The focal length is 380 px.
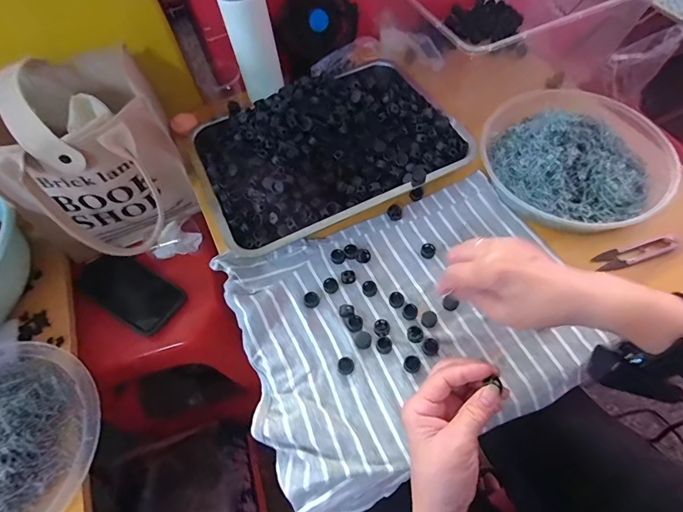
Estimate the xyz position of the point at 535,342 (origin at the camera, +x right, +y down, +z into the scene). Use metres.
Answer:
(0.204, 0.091, 0.401)

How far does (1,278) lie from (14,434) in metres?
0.203

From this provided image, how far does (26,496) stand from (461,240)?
1.779 feet

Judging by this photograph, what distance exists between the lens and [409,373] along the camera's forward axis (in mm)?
398

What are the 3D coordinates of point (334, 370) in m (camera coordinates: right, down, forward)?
(-0.007, 0.121, 0.404)

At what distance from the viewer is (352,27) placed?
581 mm

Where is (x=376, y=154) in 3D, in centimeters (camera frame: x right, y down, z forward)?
(4.6, -13.3, 50.0)

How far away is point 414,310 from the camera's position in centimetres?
42.7

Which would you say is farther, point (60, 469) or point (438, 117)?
point (438, 117)

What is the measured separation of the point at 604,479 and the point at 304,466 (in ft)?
0.971

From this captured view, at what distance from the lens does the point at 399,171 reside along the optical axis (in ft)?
1.638

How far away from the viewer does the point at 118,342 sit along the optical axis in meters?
0.543

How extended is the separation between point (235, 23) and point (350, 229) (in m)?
0.312

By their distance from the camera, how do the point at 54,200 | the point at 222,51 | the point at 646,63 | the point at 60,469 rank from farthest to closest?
the point at 646,63
the point at 222,51
the point at 54,200
the point at 60,469

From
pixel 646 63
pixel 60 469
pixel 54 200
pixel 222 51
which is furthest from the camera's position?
pixel 646 63

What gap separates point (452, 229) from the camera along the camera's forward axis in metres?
0.476

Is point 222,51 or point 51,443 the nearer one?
point 51,443

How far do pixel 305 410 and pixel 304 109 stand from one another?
0.351m

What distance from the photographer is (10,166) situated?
41.6 centimetres

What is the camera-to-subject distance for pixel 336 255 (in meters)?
0.462

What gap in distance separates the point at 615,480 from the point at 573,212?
0.929 feet

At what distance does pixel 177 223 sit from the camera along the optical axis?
1.844 feet

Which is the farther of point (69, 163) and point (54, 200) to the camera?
point (54, 200)
